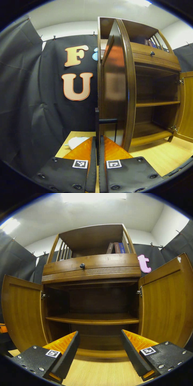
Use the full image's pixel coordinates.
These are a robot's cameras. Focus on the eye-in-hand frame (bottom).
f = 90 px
1. Which has more distance from the camera: the surface at 48,346 or the cabinet at 92,300?
cabinet at 92,300
2. State how much farther from the camera the surface at 85,342 is than the surface at 156,311. (in inches)
17.9
3. How far back from the lens is the surface at 64,269? (in inches)
17.4
4. depth from camera for the surface at 149,293
(in inches)
11.5
